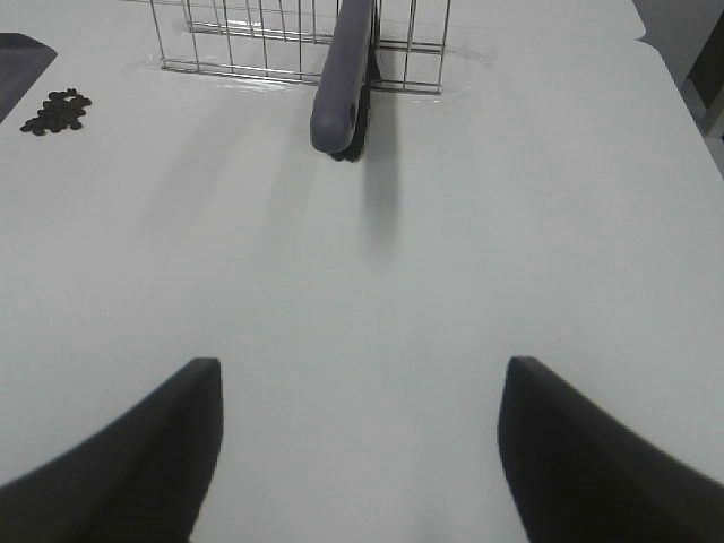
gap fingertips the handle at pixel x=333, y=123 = 252 mm.
